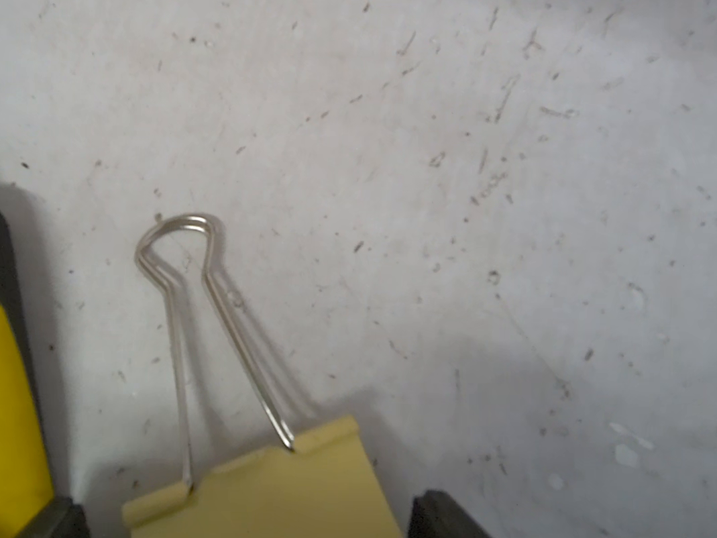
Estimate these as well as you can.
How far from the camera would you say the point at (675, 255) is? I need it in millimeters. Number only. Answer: 142
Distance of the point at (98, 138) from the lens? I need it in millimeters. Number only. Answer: 106
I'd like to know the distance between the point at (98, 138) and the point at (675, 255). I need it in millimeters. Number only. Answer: 153
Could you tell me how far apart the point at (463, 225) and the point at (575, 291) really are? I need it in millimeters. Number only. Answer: 31
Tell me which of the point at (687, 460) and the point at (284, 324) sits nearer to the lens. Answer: point at (284, 324)
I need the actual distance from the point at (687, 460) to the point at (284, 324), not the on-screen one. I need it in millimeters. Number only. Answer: 100
